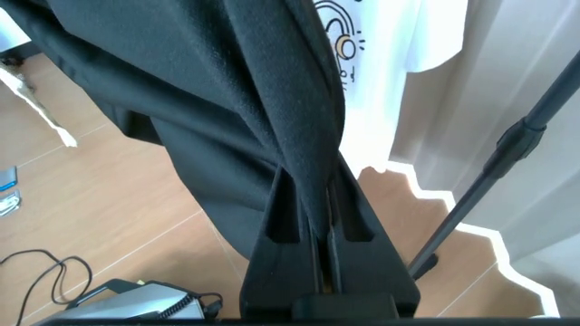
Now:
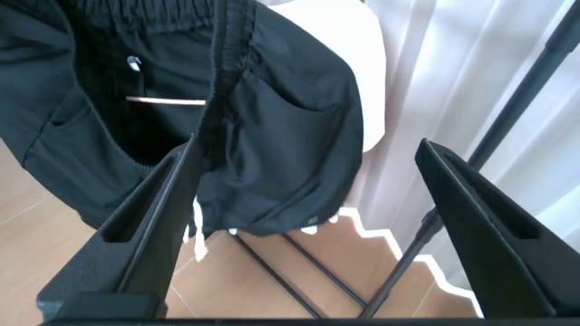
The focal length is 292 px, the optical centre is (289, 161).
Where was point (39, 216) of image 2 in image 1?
[101, 136]
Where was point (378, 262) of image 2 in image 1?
[431, 224]
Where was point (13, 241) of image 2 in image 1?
[80, 154]
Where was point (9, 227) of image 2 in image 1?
[78, 142]
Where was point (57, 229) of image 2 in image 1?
[114, 148]
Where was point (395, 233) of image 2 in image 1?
[457, 198]
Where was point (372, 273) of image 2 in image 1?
[421, 237]
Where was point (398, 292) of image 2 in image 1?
[448, 264]
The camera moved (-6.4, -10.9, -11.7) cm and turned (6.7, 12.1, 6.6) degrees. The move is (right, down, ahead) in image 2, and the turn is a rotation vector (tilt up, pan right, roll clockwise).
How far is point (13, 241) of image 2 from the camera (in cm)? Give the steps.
Match in image 1: (80, 154)
Lens distortion: too large to triangulate
Depth by eye ≈ 128.2 cm
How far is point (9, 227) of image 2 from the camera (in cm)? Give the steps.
Match in image 1: (78, 142)
Lens distortion: too large to triangulate
Depth by eye ≈ 132.4 cm
